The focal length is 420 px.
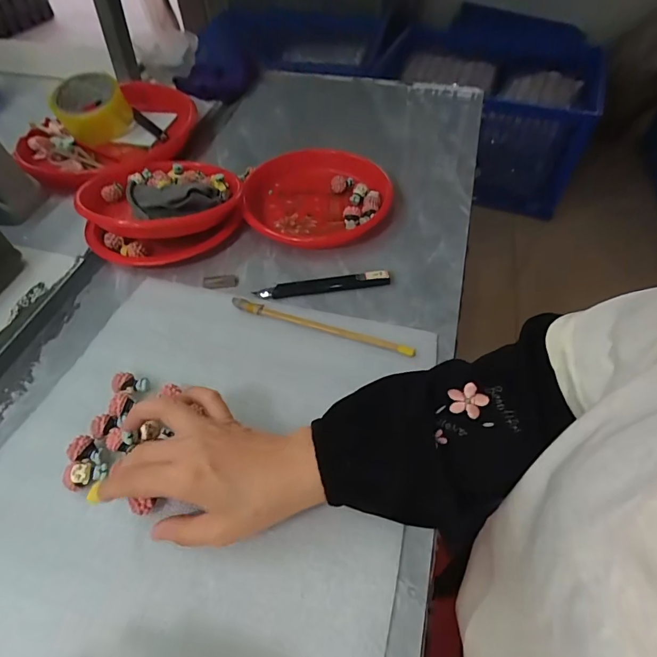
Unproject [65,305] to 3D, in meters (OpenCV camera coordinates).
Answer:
(-0.274, -0.024, 0.441)

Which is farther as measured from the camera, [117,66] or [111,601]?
[117,66]

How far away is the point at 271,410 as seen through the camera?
0.362 meters

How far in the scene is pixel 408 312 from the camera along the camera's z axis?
422 millimetres

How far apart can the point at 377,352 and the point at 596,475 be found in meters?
0.201

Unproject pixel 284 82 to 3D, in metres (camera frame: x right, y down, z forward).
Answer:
(-0.086, -0.474, 0.816)

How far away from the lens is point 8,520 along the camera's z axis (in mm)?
309

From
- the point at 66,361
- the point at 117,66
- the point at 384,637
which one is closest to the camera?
the point at 384,637

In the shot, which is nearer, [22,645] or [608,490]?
[608,490]

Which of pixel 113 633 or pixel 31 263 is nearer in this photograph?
pixel 113 633

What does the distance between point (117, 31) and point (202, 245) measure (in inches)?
19.56

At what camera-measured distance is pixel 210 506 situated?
0.836 feet

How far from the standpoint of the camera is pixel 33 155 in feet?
2.004

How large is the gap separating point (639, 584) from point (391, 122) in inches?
32.41

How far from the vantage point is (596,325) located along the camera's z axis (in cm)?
27.4

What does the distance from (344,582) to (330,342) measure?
193 millimetres

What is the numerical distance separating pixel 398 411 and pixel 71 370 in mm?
304

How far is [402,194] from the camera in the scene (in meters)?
0.517

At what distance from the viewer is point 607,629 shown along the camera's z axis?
0.600ft

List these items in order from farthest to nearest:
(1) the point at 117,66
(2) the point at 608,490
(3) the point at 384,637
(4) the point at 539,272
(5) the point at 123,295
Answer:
(4) the point at 539,272 → (1) the point at 117,66 → (5) the point at 123,295 → (3) the point at 384,637 → (2) the point at 608,490

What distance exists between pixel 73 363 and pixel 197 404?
6.77 inches

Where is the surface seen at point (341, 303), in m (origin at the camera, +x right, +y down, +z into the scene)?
(0.013, -0.025, 0.425)

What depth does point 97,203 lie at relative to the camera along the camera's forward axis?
49.2 centimetres
